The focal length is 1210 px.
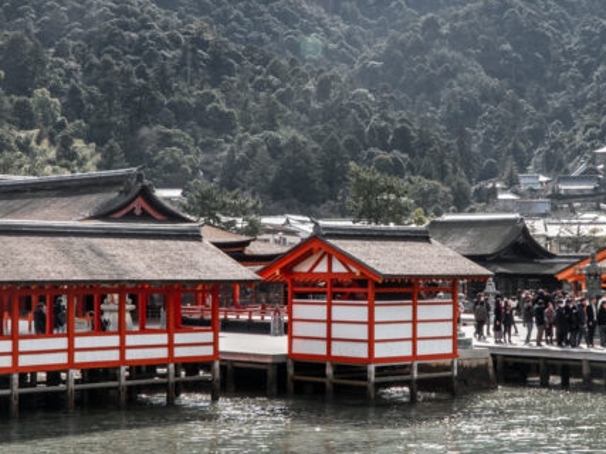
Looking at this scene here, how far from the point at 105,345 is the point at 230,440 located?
5.42 metres

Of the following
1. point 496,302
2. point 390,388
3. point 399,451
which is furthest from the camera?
point 496,302

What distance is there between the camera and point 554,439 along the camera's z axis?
2646cm

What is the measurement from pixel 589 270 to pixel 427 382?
21.1ft

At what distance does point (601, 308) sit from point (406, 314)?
26.3 ft

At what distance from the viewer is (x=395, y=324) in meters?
32.6

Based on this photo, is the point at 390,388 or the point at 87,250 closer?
the point at 87,250

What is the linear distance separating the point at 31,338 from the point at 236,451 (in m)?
6.59

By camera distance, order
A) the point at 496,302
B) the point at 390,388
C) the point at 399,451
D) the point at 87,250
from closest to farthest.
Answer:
the point at 399,451, the point at 87,250, the point at 390,388, the point at 496,302

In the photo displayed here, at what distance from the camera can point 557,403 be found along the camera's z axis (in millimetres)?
32748

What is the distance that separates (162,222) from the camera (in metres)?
50.9

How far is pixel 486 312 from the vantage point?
41492 mm

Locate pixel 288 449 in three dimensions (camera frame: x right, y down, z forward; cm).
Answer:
(-29, 459, 2508)

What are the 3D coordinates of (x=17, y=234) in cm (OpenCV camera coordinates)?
(-691, 19, 2943)

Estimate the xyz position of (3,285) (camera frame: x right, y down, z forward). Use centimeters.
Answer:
(-665, 131, 2698)

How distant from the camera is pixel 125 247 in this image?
30.9 meters

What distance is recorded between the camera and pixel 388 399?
3357cm

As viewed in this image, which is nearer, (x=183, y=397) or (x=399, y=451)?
(x=399, y=451)

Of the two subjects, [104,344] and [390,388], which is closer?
[104,344]

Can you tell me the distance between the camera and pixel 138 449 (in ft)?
81.7

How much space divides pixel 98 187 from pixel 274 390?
18.2 meters

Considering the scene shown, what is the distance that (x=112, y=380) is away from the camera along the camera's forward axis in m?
31.2

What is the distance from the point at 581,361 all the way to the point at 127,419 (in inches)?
555
